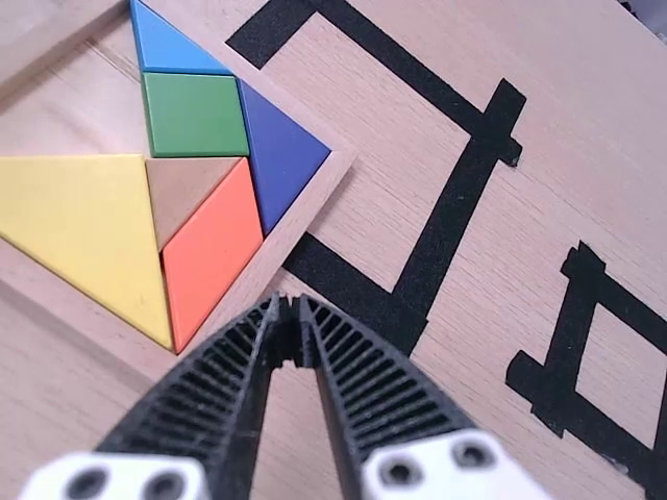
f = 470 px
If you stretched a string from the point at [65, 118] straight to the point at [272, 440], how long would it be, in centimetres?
It's about 13.4cm.
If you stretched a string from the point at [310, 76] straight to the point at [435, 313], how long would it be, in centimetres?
It's about 12.1cm.
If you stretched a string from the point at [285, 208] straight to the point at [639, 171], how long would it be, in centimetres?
It's about 23.4cm.
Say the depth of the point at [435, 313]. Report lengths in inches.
Around 7.9in.
